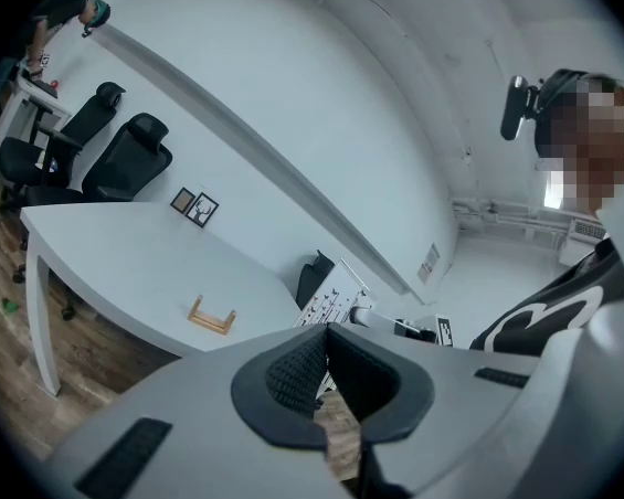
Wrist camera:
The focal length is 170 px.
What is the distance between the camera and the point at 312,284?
about 121.1 cm

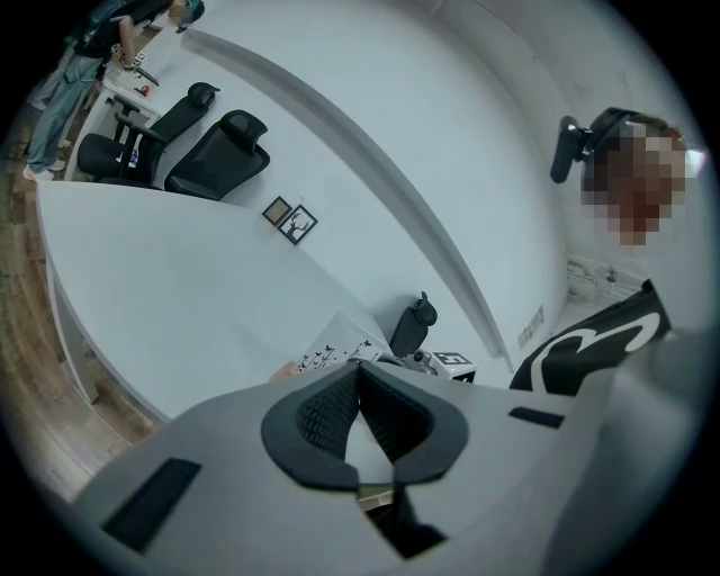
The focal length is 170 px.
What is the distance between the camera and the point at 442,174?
about 81.2 cm

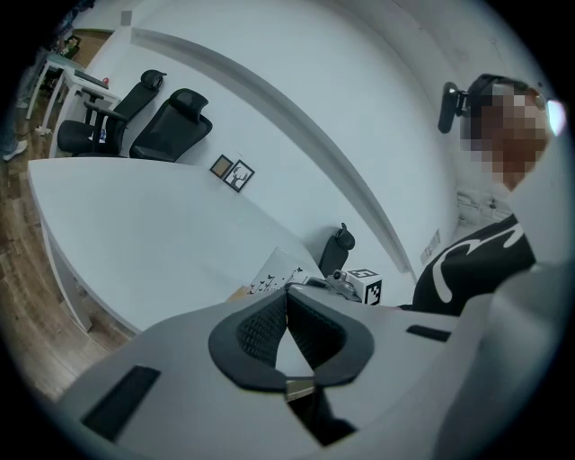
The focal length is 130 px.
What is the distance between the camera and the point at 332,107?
about 70.3 cm

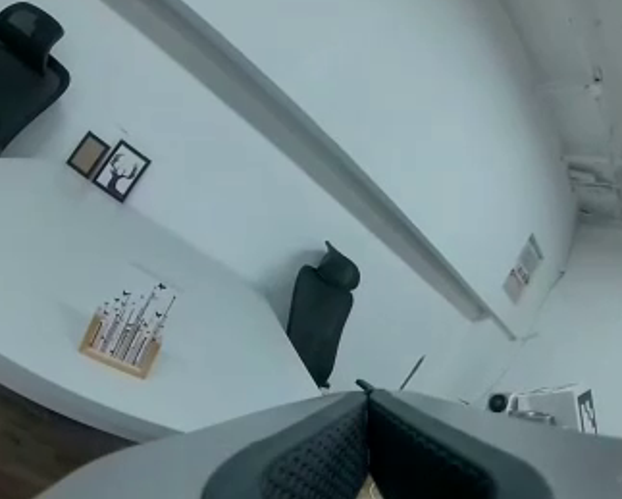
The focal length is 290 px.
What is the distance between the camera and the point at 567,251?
about 209.3 cm

